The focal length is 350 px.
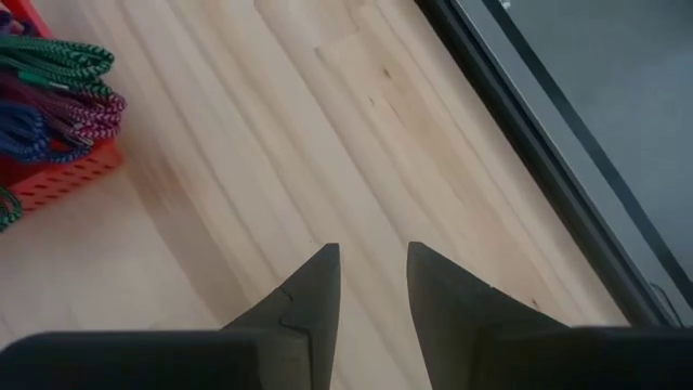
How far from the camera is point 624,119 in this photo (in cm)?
143.9

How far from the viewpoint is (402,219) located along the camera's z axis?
0.271 meters

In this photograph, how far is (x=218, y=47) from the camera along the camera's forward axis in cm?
27.1

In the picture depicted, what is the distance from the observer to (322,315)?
0.214 ft

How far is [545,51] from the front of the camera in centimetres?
142.0

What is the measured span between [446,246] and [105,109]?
0.237 meters

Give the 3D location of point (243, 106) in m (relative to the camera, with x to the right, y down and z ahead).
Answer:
(-0.076, -0.069, 0.265)

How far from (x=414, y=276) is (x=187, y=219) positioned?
0.192 metres

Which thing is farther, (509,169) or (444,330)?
(509,169)

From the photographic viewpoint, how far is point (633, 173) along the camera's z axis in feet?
4.522

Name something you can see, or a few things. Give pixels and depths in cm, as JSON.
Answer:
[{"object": "black frame rail", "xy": [541, 142], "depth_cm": 29.1}]

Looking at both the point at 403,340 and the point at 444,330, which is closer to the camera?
the point at 444,330

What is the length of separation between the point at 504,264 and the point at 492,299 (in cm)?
23.5

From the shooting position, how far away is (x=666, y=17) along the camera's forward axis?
1.606 m

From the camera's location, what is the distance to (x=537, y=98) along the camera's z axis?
0.302 meters

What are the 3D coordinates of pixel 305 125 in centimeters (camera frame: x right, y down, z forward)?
(-2.9, -5.6, 27.2)

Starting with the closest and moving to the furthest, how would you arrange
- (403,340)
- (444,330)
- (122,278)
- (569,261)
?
(444,330), (122,278), (403,340), (569,261)

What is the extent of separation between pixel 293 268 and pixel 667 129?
190.0cm
